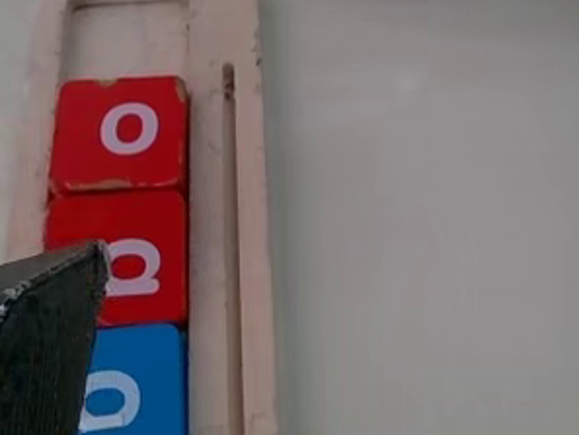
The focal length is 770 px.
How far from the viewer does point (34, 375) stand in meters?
0.078

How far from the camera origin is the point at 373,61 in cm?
20.3

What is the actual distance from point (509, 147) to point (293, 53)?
61 millimetres

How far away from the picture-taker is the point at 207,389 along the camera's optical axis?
0.163 meters

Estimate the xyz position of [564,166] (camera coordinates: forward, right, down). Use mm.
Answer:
(189, 68, -13)

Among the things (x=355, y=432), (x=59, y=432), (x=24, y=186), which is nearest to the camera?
(x=59, y=432)

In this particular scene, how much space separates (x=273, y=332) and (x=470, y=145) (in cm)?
6.9

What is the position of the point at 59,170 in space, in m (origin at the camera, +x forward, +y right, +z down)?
(0.178, -0.053, -0.011)

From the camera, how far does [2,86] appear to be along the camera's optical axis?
200 millimetres

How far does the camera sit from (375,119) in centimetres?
19.5

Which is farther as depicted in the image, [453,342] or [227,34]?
[227,34]

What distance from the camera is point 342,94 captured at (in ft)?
0.651

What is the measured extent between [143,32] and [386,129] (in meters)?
0.071

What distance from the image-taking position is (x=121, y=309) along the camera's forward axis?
0.164m

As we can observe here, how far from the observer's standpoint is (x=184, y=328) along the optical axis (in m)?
0.167

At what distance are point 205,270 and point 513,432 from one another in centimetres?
7.6

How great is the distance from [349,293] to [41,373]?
0.103 m

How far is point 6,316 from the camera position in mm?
74

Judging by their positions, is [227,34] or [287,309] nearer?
[287,309]

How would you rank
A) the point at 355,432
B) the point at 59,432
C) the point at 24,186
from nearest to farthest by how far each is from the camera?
the point at 59,432, the point at 355,432, the point at 24,186

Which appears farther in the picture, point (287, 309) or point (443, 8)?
point (443, 8)

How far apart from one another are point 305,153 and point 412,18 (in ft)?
0.169

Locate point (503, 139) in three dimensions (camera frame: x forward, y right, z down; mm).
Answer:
(192, 54, -20)
